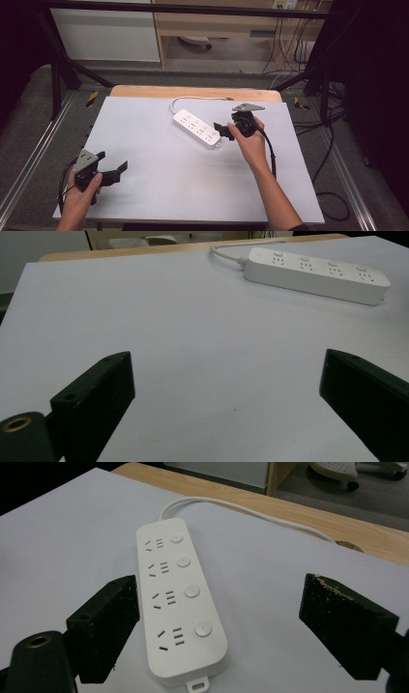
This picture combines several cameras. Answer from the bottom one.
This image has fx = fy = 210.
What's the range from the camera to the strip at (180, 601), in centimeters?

Seen from the camera, the strip at (180, 601) lies at a depth of 20.0 cm.

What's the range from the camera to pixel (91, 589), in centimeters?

Seen from the camera, pixel (91, 589) lies at a depth of 26.2 cm.

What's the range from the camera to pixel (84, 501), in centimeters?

Seen from the camera, pixel (84, 501) lies at a depth of 40.8 cm.

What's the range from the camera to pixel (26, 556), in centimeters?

Seen from the camera, pixel (26, 556) lies at a depth of 31.9 cm.

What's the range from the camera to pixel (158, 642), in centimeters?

Seen from the camera, pixel (158, 642) lies at a depth of 17.6 cm.

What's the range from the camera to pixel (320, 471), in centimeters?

Seen from the camera, pixel (320, 471) lies at a depth of 151.6 cm.

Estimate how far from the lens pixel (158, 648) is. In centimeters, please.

The distance between the lens and pixel (158, 648) is 17.3 cm.

